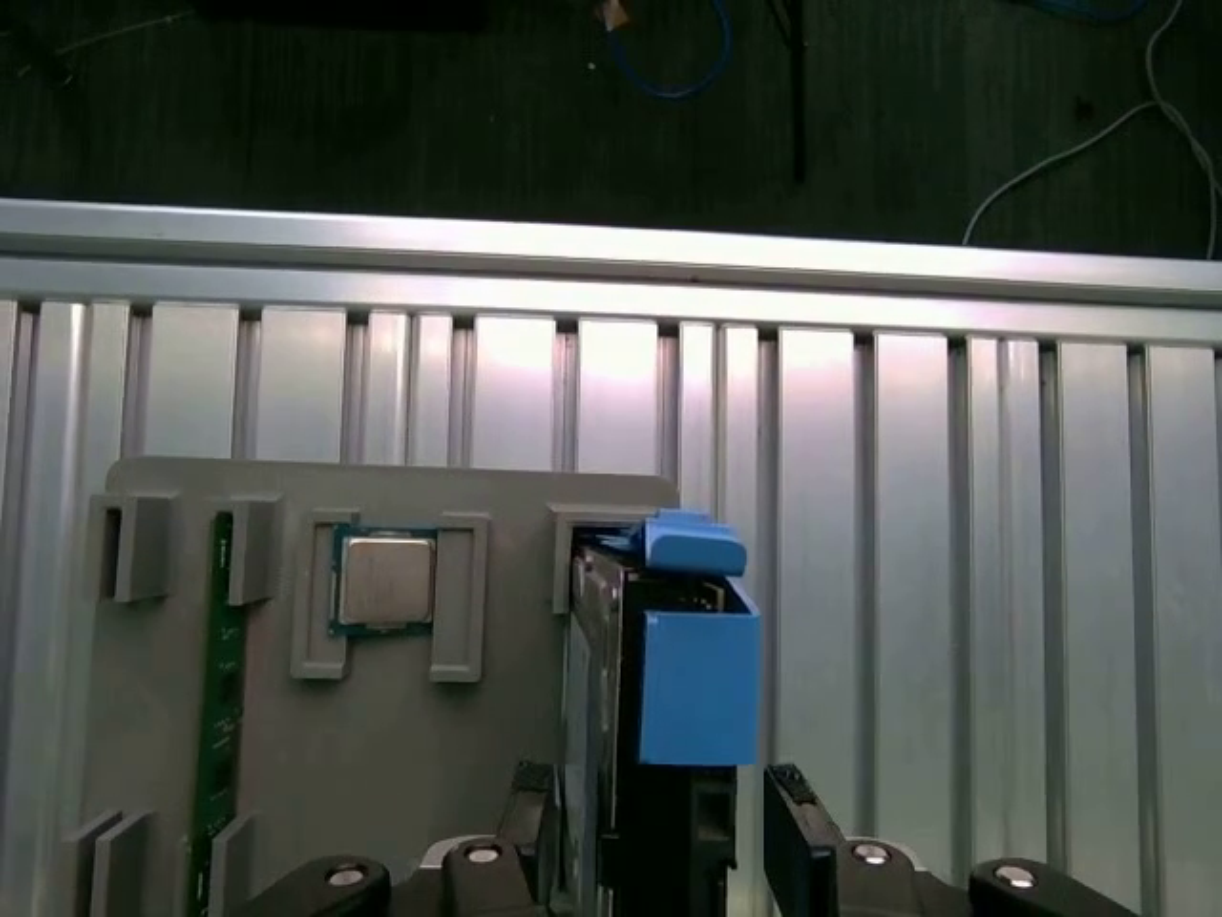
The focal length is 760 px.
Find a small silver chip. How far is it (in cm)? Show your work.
Pixel: (384, 572)
Endpoints: (383, 629), (387, 536)
Apparent size = √((387 - 383)² + (629 - 536)²) = 93 px
True size ≈ 3.3 cm
Depth = focal length · true size / apparent size = 760 · 3.3 / 93 = 27.0 cm
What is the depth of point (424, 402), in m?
0.285
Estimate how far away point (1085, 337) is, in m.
0.312
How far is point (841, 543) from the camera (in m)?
0.297
